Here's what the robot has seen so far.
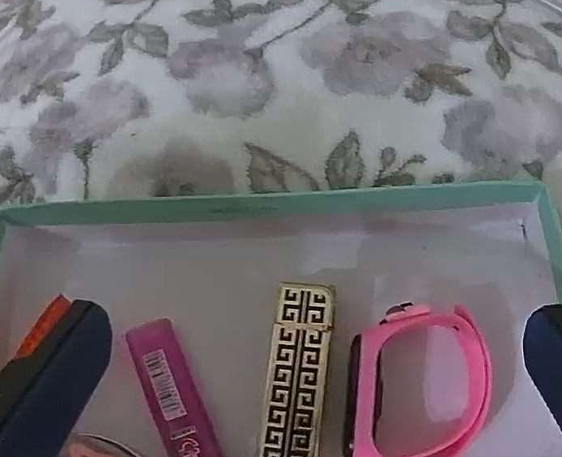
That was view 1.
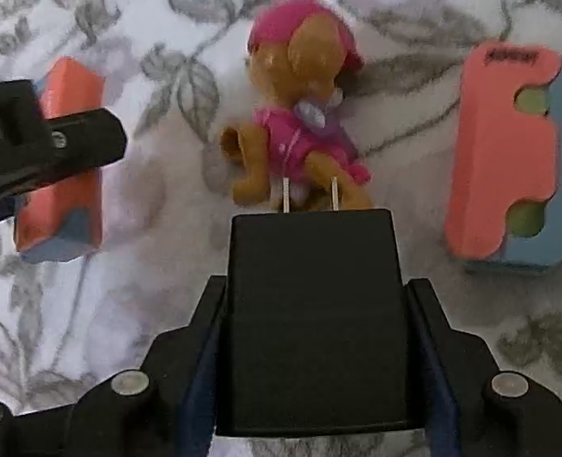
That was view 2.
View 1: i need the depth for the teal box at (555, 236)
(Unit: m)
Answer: Approx. 0.161 m
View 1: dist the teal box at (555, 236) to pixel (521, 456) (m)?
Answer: Approx. 0.082 m
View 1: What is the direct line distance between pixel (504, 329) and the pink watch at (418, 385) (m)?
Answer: Approx. 0.040 m
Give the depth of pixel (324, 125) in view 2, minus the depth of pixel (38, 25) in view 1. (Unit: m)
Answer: -0.135 m
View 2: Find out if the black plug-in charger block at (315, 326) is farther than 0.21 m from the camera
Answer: No
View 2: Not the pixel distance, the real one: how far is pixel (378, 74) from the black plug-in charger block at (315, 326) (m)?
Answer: Approx. 0.108 m
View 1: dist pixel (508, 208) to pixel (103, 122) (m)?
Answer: Approx. 0.193 m
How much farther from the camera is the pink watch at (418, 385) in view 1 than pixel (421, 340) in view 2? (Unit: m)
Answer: 0.074 m
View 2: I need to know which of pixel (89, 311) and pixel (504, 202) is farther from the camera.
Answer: Pixel (89, 311)
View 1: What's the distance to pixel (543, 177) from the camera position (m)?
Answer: Approx. 0.199 m
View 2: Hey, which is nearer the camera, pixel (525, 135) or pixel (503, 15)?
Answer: Pixel (525, 135)
